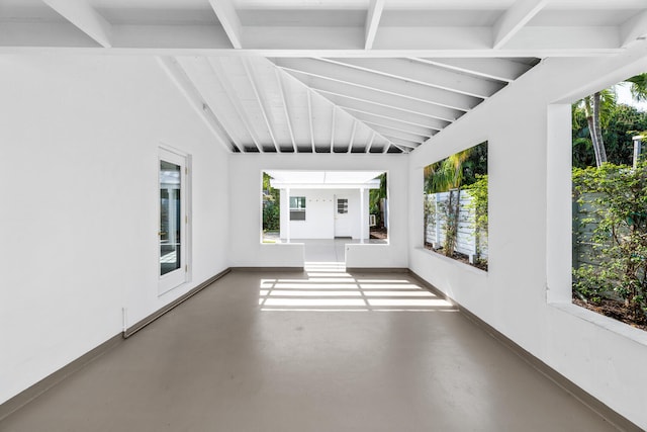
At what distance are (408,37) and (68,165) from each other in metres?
3.17

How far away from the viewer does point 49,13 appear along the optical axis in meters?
2.22

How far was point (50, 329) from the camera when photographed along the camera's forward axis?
2.79m

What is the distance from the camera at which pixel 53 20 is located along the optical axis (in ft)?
7.43

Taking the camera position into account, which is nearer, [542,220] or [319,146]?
[542,220]

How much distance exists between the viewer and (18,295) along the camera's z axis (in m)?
2.52

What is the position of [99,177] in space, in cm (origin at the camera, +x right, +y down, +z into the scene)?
(-236, -41, 338)

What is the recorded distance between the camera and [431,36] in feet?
7.43

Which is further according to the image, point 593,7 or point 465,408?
point 465,408

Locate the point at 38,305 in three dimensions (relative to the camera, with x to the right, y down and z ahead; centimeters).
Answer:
(-238, 75, 268)

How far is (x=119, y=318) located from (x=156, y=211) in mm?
1483

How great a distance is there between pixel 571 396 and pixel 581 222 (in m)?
1.71

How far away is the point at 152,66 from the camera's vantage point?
14.2 feet

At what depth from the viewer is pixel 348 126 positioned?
6.84m

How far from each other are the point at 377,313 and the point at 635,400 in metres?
2.98

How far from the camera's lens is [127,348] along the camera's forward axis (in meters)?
3.59

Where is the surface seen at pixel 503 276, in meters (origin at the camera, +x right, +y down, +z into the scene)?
(2.11, 0.71, 3.75)

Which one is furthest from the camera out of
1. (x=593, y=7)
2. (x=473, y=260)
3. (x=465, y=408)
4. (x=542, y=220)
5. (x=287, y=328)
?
(x=473, y=260)

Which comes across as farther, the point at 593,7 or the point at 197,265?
the point at 197,265

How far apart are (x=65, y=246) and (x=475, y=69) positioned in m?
4.38

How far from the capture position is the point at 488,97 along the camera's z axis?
4.05 meters

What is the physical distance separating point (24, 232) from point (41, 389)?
1345 millimetres

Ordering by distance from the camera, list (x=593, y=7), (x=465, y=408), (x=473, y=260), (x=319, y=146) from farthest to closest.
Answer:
1. (x=319, y=146)
2. (x=473, y=260)
3. (x=465, y=408)
4. (x=593, y=7)
